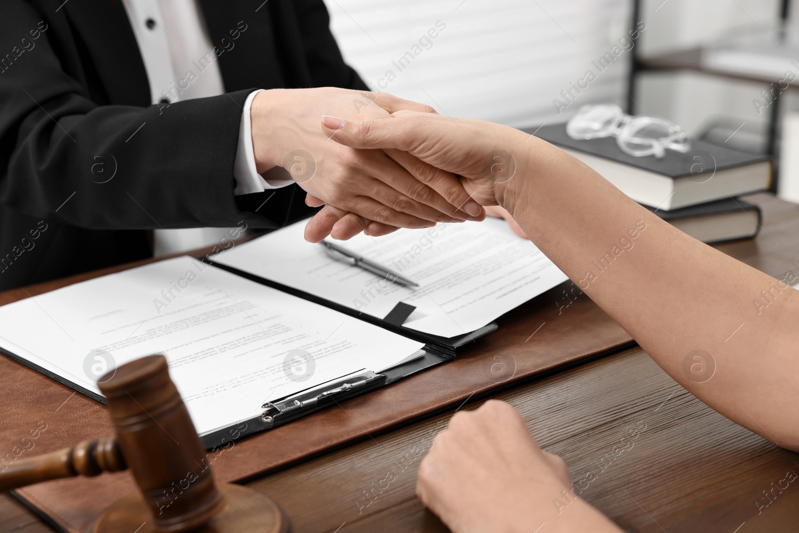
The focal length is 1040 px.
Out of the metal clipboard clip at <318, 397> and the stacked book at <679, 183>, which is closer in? The metal clipboard clip.
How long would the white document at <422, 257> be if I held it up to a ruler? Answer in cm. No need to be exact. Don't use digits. Thirty-one centimetres.
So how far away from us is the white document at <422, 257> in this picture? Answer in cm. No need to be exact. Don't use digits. Ninety-five centimetres.
